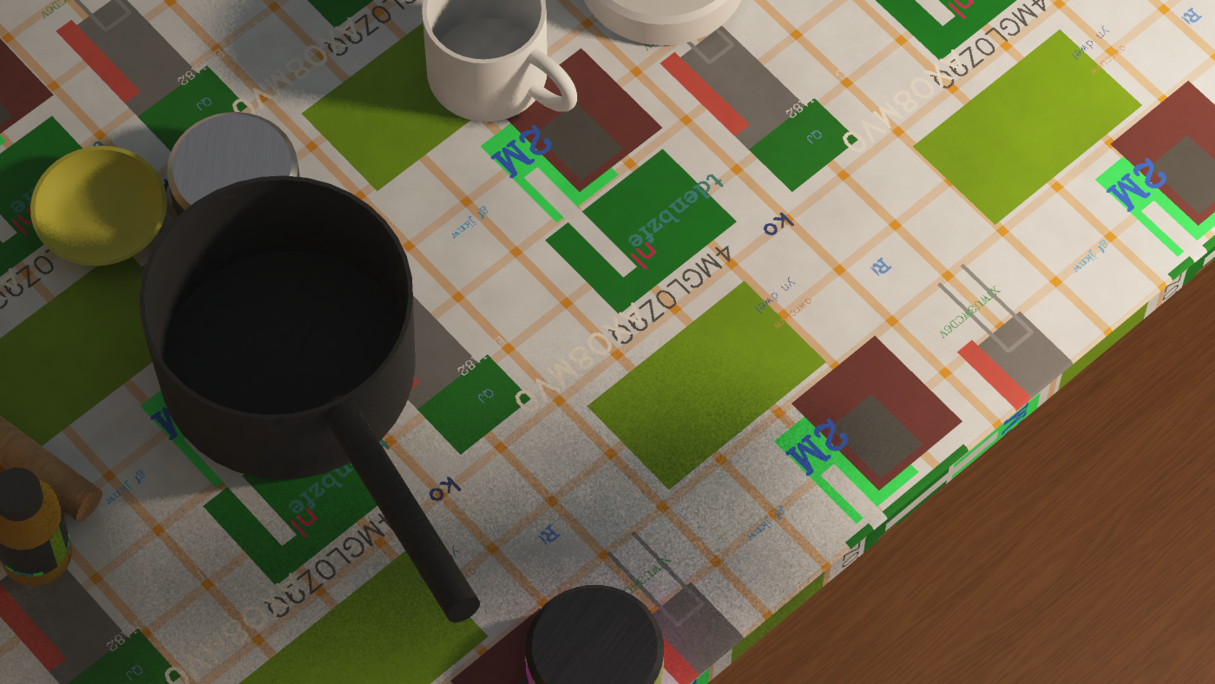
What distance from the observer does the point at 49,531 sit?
7.882 feet

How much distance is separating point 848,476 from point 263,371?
38.0cm

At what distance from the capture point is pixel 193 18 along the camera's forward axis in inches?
103.95

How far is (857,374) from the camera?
2523mm

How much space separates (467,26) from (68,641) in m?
0.503

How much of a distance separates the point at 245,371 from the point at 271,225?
96mm

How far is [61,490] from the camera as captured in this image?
96.83 inches

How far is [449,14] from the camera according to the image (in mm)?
2614

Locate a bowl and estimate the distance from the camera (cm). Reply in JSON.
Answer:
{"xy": [98, 206], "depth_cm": 257.2}

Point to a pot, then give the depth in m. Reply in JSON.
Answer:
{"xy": [293, 345], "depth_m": 2.527}

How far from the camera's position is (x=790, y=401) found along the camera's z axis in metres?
2.514

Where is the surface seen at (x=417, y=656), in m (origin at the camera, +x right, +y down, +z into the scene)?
(-0.118, 0.195, 2.436)

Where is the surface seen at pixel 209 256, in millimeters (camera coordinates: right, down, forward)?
(-256, -55, 2529)

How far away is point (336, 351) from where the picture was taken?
8.284 ft

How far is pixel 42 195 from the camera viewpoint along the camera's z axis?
2.563 m

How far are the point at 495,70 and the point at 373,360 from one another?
0.205 metres
